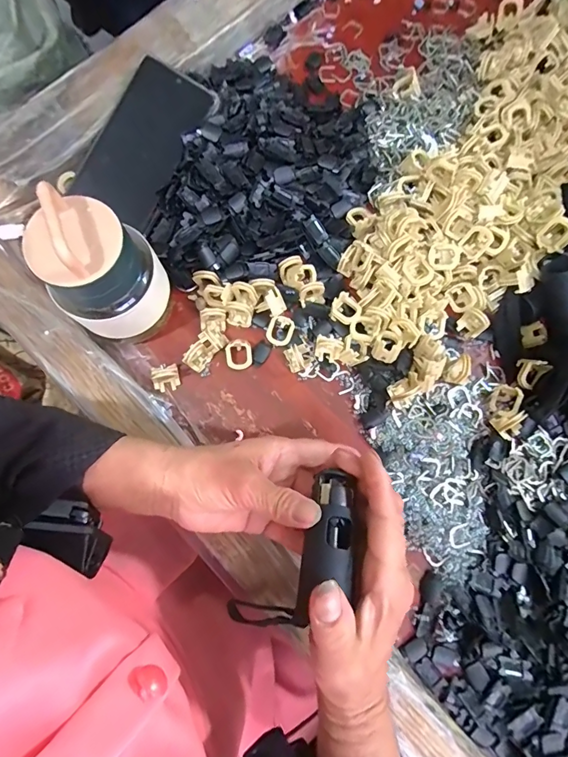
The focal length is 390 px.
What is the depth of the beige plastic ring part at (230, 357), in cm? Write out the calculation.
Endpoints: (238, 339), (238, 370)
Real span ≈ 2.7 cm
Apparent span = 370 − 339 = 31 px
Distance from the camera = focal length × real span / apparent span = 390 × 2.7 / 31 = 34.0 cm
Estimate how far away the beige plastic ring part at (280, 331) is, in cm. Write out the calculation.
Endpoints: (280, 315), (280, 346)
Real span ≈ 2.7 cm
Apparent span = 346 − 315 = 31 px
Distance from the camera = focal length × real span / apparent span = 390 × 2.7 / 31 = 34.0 cm
